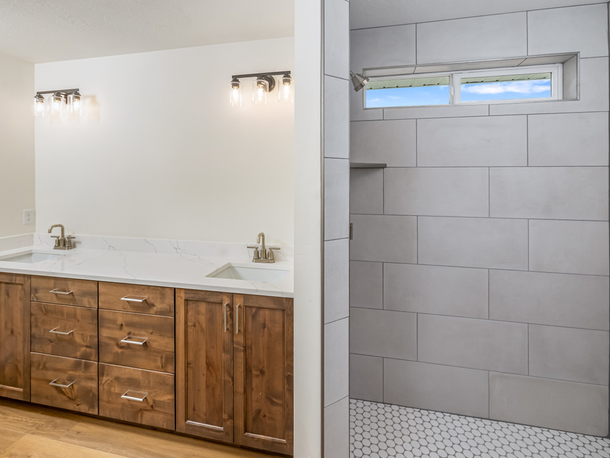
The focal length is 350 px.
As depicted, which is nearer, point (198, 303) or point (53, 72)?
point (198, 303)

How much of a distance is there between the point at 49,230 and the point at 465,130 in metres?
2.96

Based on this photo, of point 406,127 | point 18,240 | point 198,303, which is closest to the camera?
point 198,303

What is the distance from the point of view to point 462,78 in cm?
214

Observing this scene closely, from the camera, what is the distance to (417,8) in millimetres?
1927

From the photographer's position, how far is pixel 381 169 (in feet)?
7.16

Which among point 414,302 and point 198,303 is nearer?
point 198,303

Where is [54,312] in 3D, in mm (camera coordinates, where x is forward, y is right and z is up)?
(1959, -1404, -466)

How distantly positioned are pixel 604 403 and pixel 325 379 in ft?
5.41

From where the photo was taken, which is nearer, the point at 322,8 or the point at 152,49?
the point at 322,8

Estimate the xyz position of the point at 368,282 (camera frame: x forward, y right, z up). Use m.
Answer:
(2.25, 0.40, -0.34)

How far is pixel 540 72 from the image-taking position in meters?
2.08

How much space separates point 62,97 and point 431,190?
2.67m

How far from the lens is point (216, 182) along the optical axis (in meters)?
2.42

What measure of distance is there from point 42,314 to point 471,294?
2.48 metres

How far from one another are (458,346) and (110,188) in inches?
103

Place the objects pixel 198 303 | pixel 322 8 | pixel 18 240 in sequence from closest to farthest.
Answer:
1. pixel 322 8
2. pixel 198 303
3. pixel 18 240

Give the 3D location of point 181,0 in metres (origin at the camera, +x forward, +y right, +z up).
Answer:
(1.82, -0.64, 1.18)

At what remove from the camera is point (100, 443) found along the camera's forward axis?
1811 mm

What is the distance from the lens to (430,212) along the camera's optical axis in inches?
84.2

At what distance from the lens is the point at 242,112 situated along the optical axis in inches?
92.5

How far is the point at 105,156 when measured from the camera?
2599mm

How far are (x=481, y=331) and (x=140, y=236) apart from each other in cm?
236
